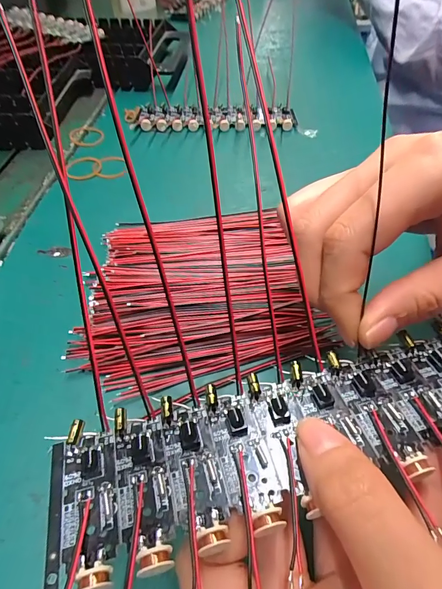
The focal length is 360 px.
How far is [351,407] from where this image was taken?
12.3 centimetres

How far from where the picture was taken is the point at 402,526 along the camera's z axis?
0.263 ft

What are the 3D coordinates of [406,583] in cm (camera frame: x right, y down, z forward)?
(3.7, 5.8, 7.2)

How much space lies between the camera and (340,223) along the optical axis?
12.5 cm

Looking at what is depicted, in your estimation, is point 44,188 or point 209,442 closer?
point 209,442

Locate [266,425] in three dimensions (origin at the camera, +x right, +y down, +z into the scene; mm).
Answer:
(15, 44, 120)

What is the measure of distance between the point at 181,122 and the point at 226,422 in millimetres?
322

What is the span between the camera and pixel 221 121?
0.359 metres

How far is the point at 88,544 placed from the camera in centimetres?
9.7

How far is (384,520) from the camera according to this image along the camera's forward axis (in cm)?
8.1

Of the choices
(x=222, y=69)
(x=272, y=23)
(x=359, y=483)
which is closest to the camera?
(x=359, y=483)

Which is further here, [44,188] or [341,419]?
[44,188]

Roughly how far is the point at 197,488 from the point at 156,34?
1.775ft

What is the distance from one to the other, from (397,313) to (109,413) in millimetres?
142

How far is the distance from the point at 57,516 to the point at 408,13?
25.52 inches

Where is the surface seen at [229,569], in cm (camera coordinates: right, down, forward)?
(0.2, 7.4, 9.6)

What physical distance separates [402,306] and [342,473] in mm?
65

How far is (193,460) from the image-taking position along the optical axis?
11.3 centimetres

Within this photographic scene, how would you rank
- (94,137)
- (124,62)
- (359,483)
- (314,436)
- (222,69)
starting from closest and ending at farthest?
(359,483) < (314,436) < (94,137) < (124,62) < (222,69)

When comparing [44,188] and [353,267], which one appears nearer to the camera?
[353,267]

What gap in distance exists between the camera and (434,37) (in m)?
0.465

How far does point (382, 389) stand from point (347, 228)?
58mm

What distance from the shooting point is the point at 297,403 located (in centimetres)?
12.5
